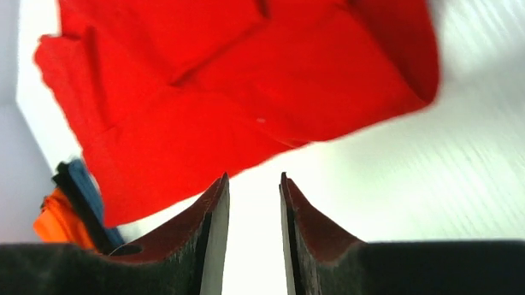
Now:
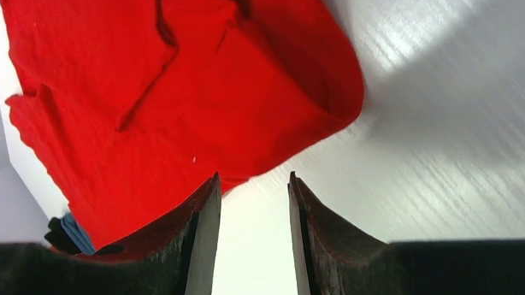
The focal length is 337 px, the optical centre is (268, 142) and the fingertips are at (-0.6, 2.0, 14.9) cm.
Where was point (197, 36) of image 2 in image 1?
[295, 10]
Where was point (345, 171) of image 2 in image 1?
[408, 147]
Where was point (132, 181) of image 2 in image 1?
[170, 136]
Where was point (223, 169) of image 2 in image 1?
[290, 132]
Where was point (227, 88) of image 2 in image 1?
[317, 61]
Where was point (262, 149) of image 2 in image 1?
[341, 118]
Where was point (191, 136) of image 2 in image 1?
[261, 100]
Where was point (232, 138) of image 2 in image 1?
[309, 106]
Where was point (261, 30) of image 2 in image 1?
[363, 17]
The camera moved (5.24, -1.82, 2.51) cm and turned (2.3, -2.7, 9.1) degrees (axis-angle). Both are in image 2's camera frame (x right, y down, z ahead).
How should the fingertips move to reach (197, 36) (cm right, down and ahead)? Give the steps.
In image 1: (295, 10)
Lens distortion: small
Corrected for the turn = (295, 10) rotated by (-2.3, 2.7, -9.1) degrees = (291, 21)
Disparity in x = 291 - 197 = 94 px
Pixels from centre = 291 - 268 = 23 px
Depth = (focal length · move right - pixels from centre · move ahead) / disparity = (337 · 5.24 - 23 · 2.51) / 94 = (1765.88 - 57.73) / 94 = 1708.15 / 94 = 18.2 cm
Right of the camera = (x - centre x) · depth / focal length = (197 - 268) · 18.2 / 337 = -3.8 cm
Down from the camera = (y - centre y) · depth / focal length = (36 - 142) · 18.2 / 337 = -5.7 cm
From the fingertips = (right, down, depth) - fingertips = (-3.8, -5.7, 18.2) - (-0.6, 2.0, 14.9) = (-3.2, -7.7, 3.3) cm
Between the fingers? no
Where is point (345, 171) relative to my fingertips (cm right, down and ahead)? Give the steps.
In image 1: (408, 147)
Lens distortion: small
Corrected for the turn = (408, 147) rotated by (-2.3, 2.7, -9.1) degrees = (427, 137)
Disparity in x = 427 - 345 = 82 px
Pixels from centre = 427 - 268 = 159 px
Depth = (focal length · move right - pixels from centre · move ahead) / disparity = (337 · 5.24 - 159 · 2.51) / 82 = (1765.88 - 399.09) / 82 = 1366.79 / 82 = 16.7 cm
Right of the camera = (x - centre x) · depth / focal length = (345 - 268) · 16.7 / 337 = 3.8 cm
Down from the camera = (y - centre y) · depth / focal length = (171 - 142) · 16.7 / 337 = 1.4 cm
From the fingertips = (right, down, depth) - fingertips = (3.8, 1.4, 16.7) - (-0.6, 2.0, 14.9) = (4.4, -0.6, 1.8) cm
Between the fingers? no
